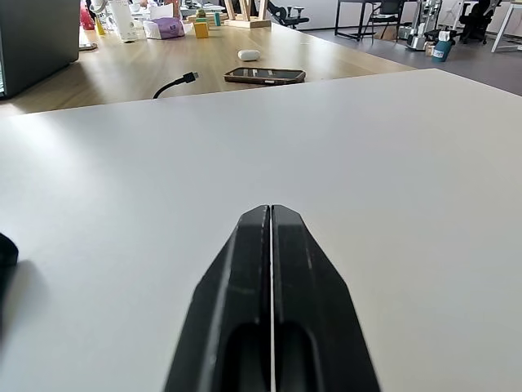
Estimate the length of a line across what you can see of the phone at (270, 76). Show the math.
Actual span ≈ 15.8 cm
Edge pixels: (224, 74), (303, 78)
Apparent span = √((303 - 224)² + (78 - 74)²) = 79 px
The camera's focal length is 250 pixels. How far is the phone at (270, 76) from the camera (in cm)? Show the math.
Depth = focal length × actual span / apparent span = 250 × 15.8 / 79 = 50.0 cm
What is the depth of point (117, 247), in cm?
14.9
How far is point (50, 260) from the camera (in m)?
0.142
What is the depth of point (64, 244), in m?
0.151
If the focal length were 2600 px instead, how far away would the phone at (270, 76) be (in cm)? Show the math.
Depth = focal length × actual span / apparent span = 2600 × 15.8 / 79 = 520.0 cm
